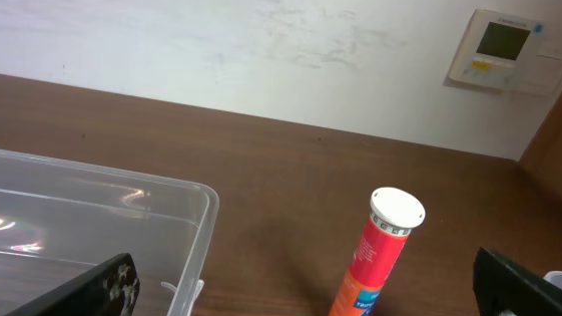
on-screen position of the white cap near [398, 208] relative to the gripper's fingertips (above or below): Above.
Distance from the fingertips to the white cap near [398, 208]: 120 mm.
